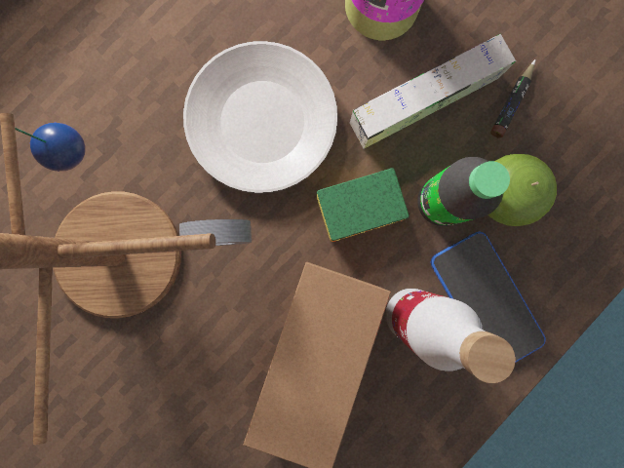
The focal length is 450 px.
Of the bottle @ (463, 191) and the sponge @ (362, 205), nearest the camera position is the bottle.
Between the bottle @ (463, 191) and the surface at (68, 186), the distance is 43 centimeters.
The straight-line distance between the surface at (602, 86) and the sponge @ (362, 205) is 33 centimeters.
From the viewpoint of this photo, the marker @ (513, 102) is 51 centimeters away.
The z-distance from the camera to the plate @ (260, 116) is 52 centimeters.
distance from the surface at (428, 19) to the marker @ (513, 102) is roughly 14 centimeters
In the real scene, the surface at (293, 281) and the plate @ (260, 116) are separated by 19 centimeters, point to point.
